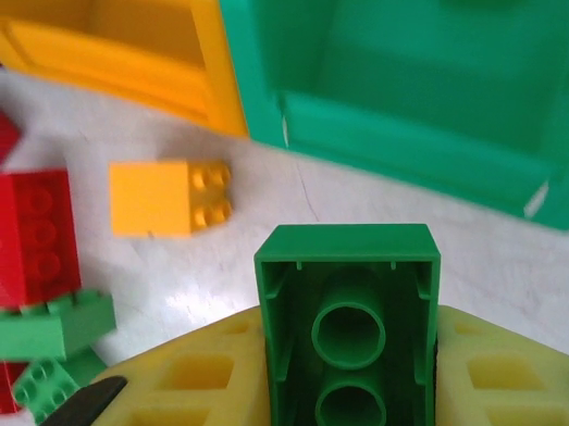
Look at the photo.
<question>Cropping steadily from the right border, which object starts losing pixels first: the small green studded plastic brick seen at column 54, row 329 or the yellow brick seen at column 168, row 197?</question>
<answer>the yellow brick</answer>
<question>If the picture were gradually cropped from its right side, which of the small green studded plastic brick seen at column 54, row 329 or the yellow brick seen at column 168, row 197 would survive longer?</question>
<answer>the small green studded plastic brick</answer>
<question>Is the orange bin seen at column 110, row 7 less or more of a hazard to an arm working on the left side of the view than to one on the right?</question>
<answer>more</answer>
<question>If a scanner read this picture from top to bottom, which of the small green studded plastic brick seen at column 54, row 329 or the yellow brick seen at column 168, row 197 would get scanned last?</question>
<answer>the small green studded plastic brick</answer>
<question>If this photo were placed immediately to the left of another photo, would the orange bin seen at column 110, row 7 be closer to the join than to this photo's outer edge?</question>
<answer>no</answer>
